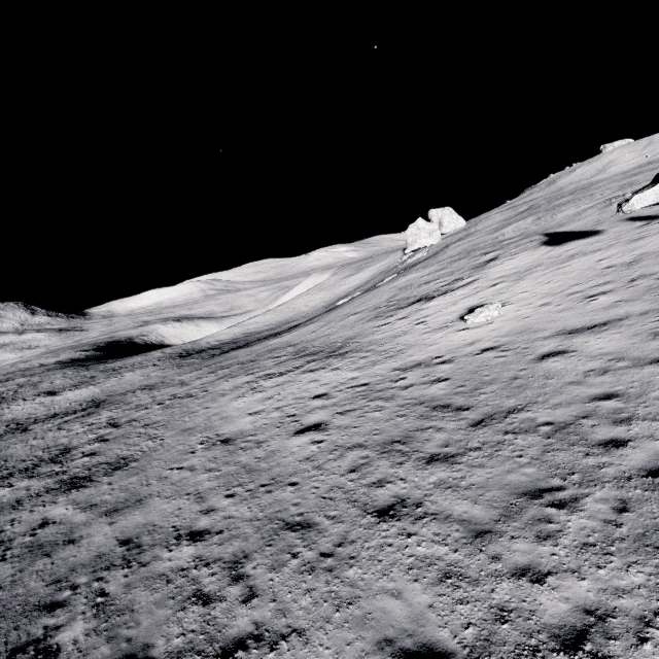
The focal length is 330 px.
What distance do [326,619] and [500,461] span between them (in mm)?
5441

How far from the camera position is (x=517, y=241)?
3086 cm

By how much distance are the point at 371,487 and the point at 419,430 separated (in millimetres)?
2739

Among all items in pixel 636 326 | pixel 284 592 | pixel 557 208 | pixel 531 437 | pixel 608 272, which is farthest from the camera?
pixel 557 208

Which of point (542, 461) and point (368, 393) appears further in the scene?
point (368, 393)

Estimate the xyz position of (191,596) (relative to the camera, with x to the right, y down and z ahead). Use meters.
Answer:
(-3.27, 6.31, 7.78)

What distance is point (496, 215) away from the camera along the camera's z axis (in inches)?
2357

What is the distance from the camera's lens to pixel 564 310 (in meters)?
15.1

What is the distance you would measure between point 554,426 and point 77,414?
39374 mm

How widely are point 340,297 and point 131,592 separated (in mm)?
58311

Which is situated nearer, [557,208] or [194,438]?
[194,438]

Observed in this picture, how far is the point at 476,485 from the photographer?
8.09 meters

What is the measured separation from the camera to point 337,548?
7.76 meters

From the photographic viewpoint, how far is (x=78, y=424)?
2766cm

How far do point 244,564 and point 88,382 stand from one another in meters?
58.2

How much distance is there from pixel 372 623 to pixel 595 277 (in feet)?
61.0

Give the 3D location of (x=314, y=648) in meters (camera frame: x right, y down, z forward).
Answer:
(-0.27, 5.69, 5.88)

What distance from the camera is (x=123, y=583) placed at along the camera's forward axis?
29.0 feet

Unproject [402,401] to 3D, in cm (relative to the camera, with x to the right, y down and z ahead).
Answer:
(294, 290, 1336)

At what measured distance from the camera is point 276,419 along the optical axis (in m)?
16.0

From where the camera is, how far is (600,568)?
5566 millimetres

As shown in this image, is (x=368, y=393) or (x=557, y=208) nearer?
(x=368, y=393)

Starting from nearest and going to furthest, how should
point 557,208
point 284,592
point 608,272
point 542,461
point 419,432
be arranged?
point 284,592 < point 542,461 < point 419,432 < point 608,272 < point 557,208
